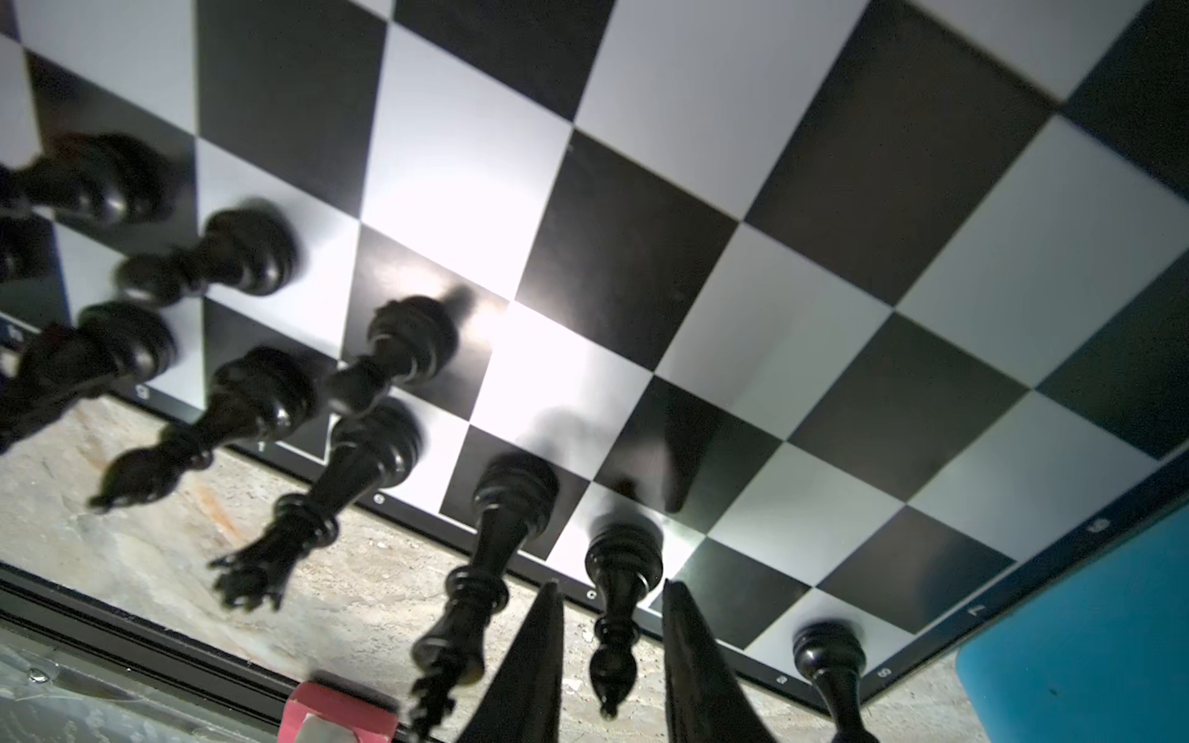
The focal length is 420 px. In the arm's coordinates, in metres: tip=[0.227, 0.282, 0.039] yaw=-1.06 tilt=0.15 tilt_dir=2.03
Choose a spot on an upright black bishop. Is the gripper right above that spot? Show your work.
Upright black bishop: pixel (623, 546)
Where the gripper would land: (605, 605)
Error right in the picture: about 0.003 m
Error up in the picture: about 0.004 m
Picture right, in the arm's axes = (cos(yaw), sin(yaw)) = (cos(-1.06), sin(-1.06)) = (0.489, -0.872)
Picture up, in the arm's axes = (-sin(yaw), cos(yaw)) = (0.872, 0.489)
Move = error right * picture right + error up * picture up = 0.003 * (0.489, -0.872) + 0.004 * (0.872, 0.489) = (0.005, -0.001) m
Target = tip + move = (0.227, 0.282) + (0.005, -0.001) = (0.232, 0.281) m
Length of the move = sqrt(0.005^2 + (-0.001)^2) = 0.005 m
Lined up (within 0.02 m)? 0.005 < 0.02, so yes
